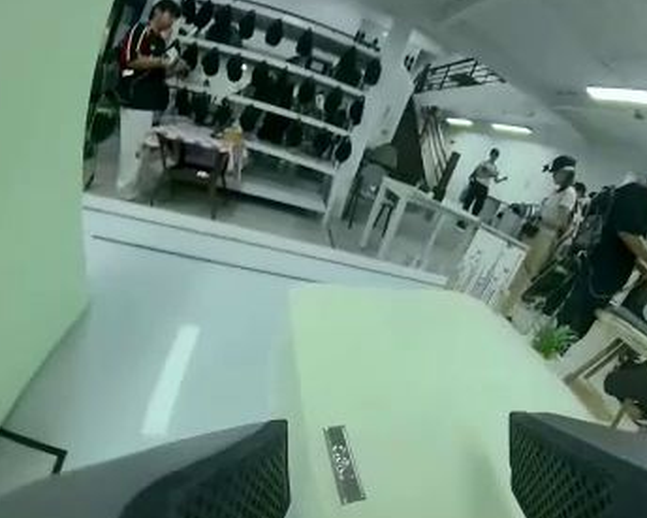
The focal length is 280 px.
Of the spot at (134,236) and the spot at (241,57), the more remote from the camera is the spot at (241,57).
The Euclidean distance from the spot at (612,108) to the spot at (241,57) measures 4.22 m.
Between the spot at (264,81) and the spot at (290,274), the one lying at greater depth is the spot at (264,81).
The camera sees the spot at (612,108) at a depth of 2.19 m.
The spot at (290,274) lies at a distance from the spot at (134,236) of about 0.21 m.
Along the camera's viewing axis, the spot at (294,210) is 3.27 m out.
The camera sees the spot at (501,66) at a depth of 2.90 m.
